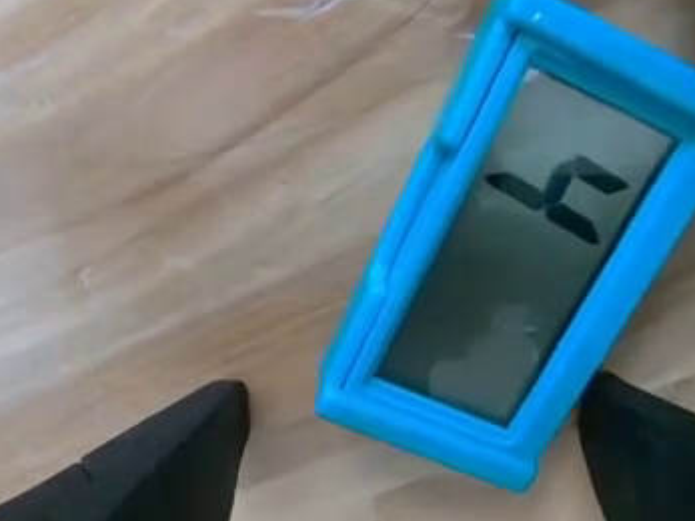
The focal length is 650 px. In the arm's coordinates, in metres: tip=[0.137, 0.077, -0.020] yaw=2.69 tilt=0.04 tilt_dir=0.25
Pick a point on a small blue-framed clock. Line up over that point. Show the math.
Small blue-framed clock: at (589, 135)
Spot straight below the gripper: (422, 398)
Gap right in the image ≈ 0.020 m
Gap up in the image ≈ 0.045 m
Image right, in the arm's axes = (cos(yaw), sin(yaw)) = (cos(2.69), sin(2.69)) = (-0.900, 0.436)
Image up, in the arm's axes = (-sin(yaw), cos(yaw)) = (-0.436, -0.900)
Move = gap right × image right + gap up × image up = 0.020 × (-0.900, 0.436) + 0.045 × (-0.436, -0.900) = (-0.038, -0.032) m
Target = tip + move = (0.137, 0.077) + (-0.038, -0.032) = (0.099, 0.045) m
Distance to move = √((-0.038)² + (-0.032)²) = 0.050 m
Lined up before moving (within 0.02 m)? 0.050 ≥ 0.02, so no
